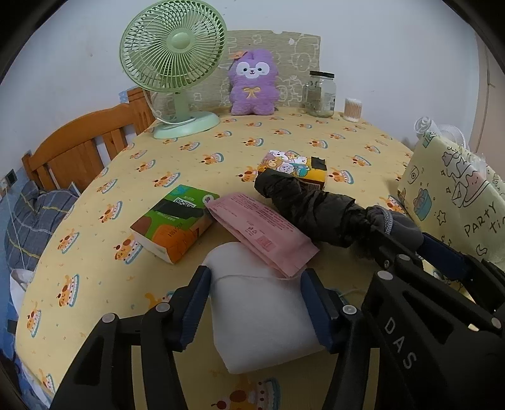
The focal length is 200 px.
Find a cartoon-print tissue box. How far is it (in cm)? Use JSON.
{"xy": [294, 166], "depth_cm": 20.3}
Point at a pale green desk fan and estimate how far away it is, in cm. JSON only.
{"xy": [174, 63], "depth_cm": 24.2}
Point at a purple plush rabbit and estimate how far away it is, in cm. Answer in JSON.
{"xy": [252, 84], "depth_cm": 42.2}
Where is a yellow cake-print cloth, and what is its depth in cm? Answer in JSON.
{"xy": [104, 221], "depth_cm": 18.5}
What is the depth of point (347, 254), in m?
0.15
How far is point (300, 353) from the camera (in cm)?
7.9
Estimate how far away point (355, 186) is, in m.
0.22
